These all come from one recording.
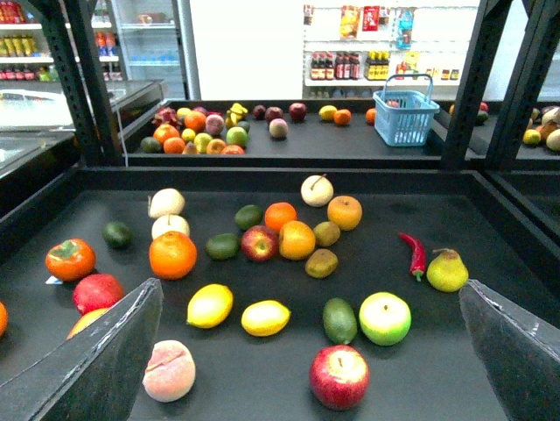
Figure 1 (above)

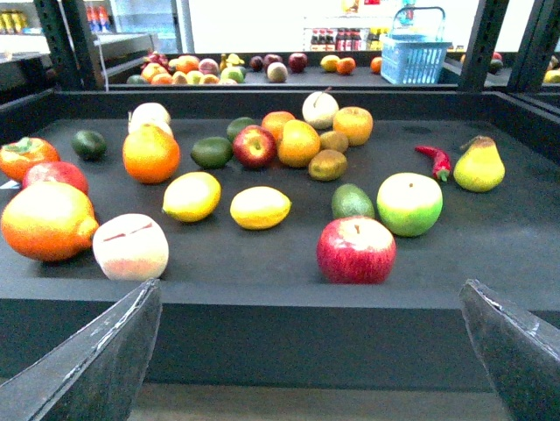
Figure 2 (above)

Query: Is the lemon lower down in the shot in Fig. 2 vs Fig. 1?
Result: no
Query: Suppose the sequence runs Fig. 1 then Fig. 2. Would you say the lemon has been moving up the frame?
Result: yes
